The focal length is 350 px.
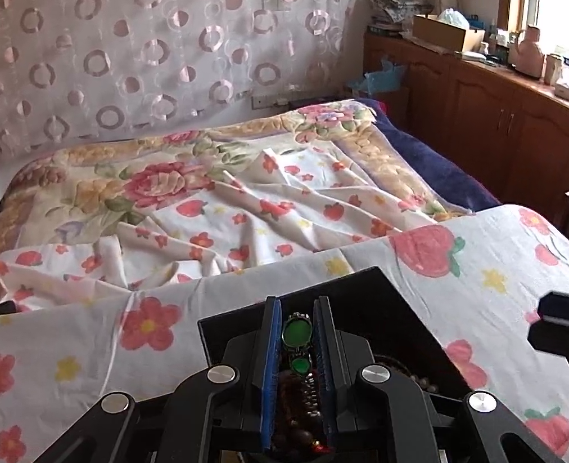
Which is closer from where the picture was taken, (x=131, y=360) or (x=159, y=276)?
(x=131, y=360)

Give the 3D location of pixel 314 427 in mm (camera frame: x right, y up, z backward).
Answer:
(16, -117, -182)

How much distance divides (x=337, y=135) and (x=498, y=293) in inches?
37.24

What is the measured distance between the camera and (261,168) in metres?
0.948

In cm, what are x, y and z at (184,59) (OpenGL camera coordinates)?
(-55.0, 92.5, -166.1)

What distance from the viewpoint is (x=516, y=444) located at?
49mm

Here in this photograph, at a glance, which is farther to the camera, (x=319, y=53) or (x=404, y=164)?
(x=319, y=53)

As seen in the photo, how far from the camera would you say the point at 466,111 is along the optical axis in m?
1.388

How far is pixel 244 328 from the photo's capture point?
0.213 m

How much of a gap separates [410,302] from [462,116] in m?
1.484

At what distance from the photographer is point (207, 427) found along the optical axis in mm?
63

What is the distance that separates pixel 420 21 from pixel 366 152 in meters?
1.050

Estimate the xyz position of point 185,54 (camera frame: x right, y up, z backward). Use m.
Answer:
(-0.542, 0.947, -1.643)

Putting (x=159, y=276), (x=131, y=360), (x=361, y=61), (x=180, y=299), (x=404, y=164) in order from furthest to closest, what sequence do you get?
(x=361, y=61)
(x=404, y=164)
(x=159, y=276)
(x=180, y=299)
(x=131, y=360)

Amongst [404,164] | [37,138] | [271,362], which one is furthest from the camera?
[37,138]

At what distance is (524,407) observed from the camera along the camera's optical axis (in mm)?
188

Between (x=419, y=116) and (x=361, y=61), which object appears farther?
(x=361, y=61)

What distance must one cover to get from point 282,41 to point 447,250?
1822 millimetres

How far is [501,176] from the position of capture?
4.269 ft

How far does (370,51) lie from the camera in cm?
189.6

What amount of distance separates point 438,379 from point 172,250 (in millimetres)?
630

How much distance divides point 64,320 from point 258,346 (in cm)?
26.6

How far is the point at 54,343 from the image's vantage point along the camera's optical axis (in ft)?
0.810
